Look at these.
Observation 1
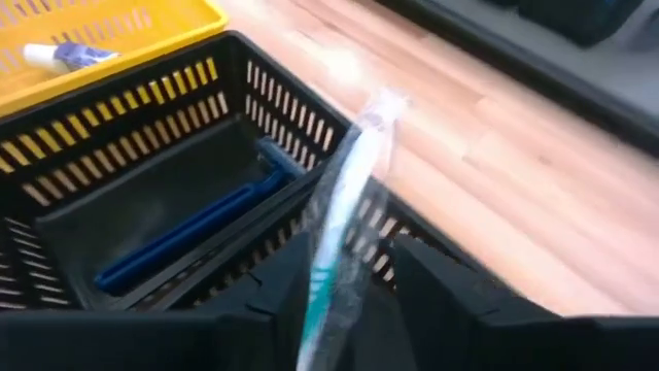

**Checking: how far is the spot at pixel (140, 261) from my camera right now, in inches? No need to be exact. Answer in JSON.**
{"value_in": 6}

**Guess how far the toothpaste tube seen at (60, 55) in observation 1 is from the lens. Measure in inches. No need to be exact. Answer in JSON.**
{"value_in": 8}

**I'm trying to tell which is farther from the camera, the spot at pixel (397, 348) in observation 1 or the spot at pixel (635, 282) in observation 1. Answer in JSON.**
{"value": "spot at pixel (635, 282) in observation 1"}

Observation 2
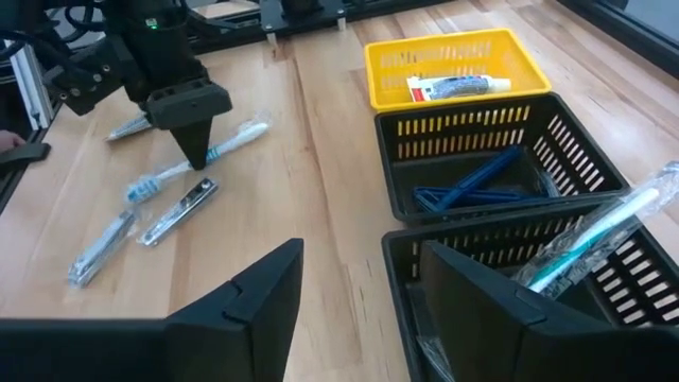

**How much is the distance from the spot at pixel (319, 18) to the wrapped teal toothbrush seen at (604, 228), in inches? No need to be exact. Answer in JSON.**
{"value_in": 17}

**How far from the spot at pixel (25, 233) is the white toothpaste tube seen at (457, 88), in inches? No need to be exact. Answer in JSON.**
{"value_in": 17}

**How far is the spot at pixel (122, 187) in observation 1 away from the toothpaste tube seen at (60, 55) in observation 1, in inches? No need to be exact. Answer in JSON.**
{"value_in": 4}

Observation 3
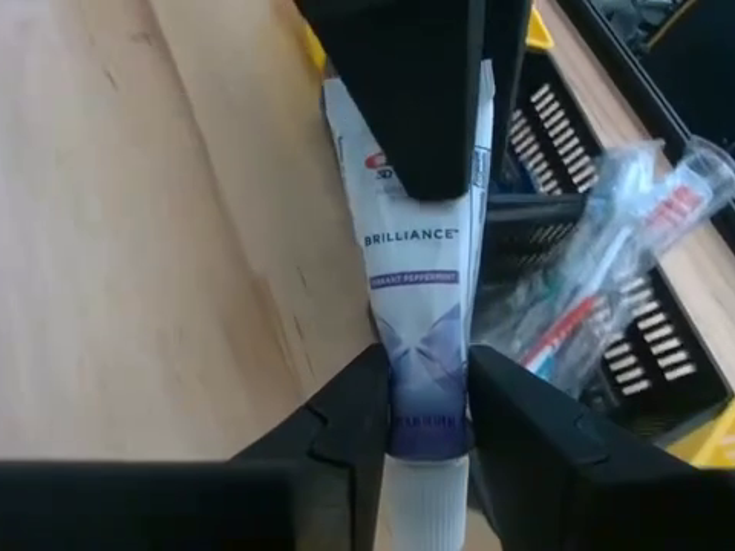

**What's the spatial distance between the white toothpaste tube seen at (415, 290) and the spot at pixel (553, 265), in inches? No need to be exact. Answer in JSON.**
{"value_in": 6}

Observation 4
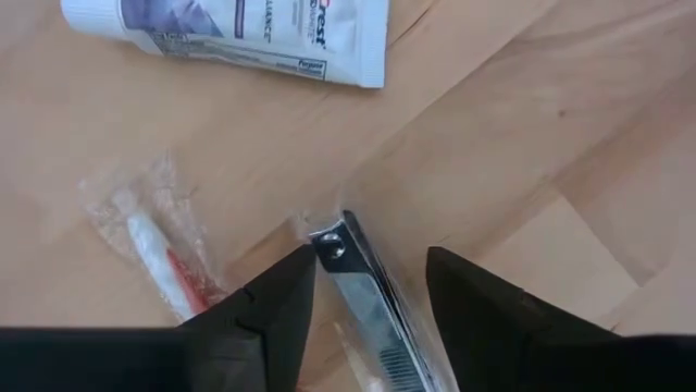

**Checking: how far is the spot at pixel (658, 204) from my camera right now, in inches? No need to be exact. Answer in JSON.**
{"value_in": 5}

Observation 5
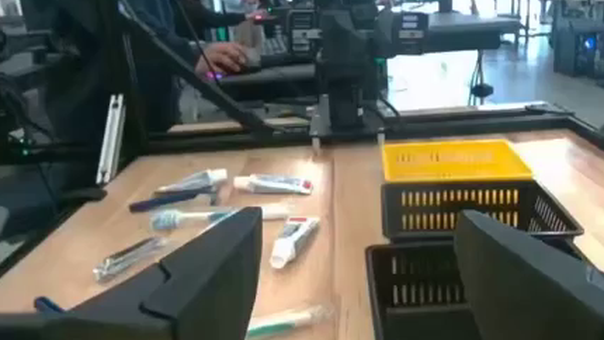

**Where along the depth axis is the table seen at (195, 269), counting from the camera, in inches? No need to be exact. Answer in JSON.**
{"value_in": 3}

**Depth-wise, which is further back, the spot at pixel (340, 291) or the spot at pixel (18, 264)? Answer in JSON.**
{"value": "spot at pixel (18, 264)"}

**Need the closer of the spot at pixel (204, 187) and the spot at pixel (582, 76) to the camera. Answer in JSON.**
{"value": "spot at pixel (204, 187)"}

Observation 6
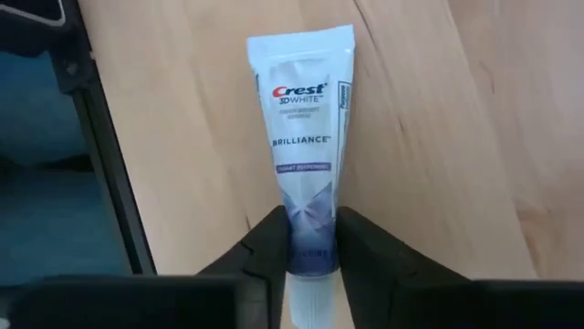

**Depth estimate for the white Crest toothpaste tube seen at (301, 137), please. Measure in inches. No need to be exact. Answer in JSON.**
{"value_in": 4}

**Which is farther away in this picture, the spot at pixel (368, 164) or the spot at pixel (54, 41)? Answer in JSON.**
{"value": "spot at pixel (54, 41)"}

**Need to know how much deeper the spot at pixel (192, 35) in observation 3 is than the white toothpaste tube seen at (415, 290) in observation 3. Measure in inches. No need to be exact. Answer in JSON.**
{"value_in": 7}

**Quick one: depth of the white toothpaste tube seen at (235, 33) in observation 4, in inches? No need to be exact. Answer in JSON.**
{"value_in": 4}

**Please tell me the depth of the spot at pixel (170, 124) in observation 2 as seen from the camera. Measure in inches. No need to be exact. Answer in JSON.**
{"value_in": 10}

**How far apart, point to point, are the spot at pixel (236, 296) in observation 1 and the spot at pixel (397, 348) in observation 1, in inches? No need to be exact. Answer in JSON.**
{"value_in": 5}

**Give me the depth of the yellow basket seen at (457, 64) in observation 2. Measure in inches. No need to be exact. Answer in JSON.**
{"value_in": 15}

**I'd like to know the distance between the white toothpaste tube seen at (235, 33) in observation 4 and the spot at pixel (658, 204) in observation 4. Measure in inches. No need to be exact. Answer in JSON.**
{"value_in": 6}

